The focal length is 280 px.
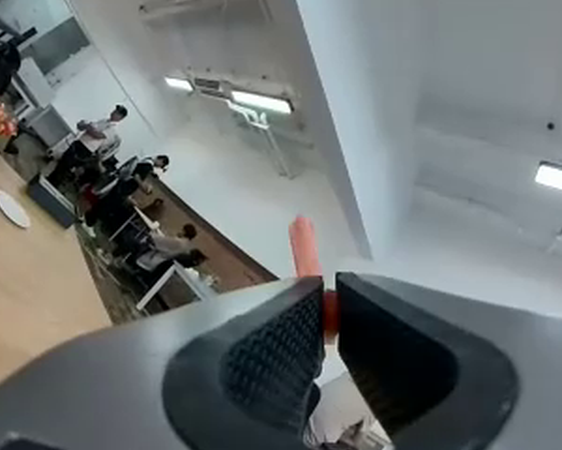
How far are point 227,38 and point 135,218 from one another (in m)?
3.340

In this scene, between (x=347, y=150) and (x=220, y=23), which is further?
(x=220, y=23)

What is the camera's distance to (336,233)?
3767 millimetres

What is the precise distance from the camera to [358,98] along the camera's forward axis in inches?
65.44

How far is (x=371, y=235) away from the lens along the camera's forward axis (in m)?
2.715

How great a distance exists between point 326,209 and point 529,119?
8.988 ft

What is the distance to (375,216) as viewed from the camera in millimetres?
2614

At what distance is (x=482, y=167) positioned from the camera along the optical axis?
2418mm

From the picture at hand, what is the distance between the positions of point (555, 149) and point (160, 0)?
6256 mm

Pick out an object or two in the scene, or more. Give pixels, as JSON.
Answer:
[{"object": "shrimp", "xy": [304, 250]}]

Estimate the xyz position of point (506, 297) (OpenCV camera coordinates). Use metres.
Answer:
(2.259, 0.903, 2.509)

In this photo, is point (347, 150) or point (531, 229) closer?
point (347, 150)

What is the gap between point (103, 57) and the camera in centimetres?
485.0

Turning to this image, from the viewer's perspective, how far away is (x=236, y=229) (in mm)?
4393

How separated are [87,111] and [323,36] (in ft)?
19.306

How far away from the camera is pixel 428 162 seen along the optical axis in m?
2.877

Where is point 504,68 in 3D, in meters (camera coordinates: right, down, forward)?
(1.776, -1.133, 1.581)

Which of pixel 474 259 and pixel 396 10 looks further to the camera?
pixel 474 259
